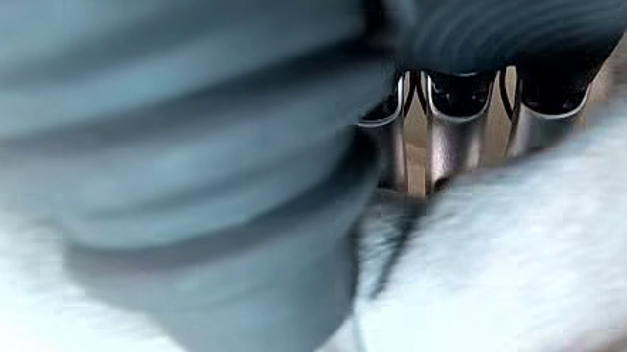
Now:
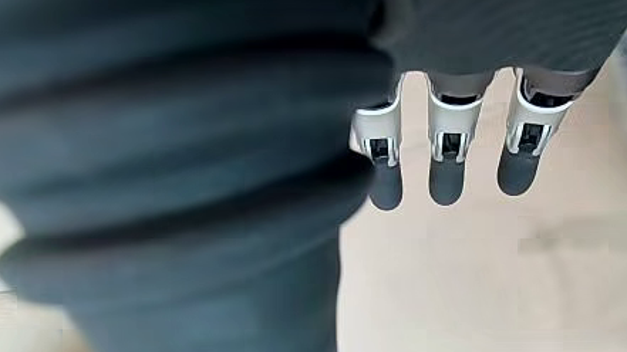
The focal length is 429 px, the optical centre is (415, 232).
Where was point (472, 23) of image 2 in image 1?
on the gripper
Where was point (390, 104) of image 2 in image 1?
on the gripper
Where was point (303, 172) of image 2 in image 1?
on the gripper
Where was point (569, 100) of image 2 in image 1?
on the gripper
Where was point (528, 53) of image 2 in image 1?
on the gripper
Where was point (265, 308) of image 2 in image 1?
on the gripper
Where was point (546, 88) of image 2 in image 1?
on the gripper
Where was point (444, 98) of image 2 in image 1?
on the gripper
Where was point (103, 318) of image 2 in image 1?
on the gripper
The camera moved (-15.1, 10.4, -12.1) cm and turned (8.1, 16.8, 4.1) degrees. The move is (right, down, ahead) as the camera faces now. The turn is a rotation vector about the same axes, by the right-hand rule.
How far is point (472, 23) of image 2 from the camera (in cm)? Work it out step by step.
Match in image 1: it moves with the camera, so can't triangulate
Depth by eye ≈ 6.9 cm
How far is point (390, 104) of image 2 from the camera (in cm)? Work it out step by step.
Match in image 1: it moves with the camera, so can't triangulate
Depth by eye ≈ 12.8 cm
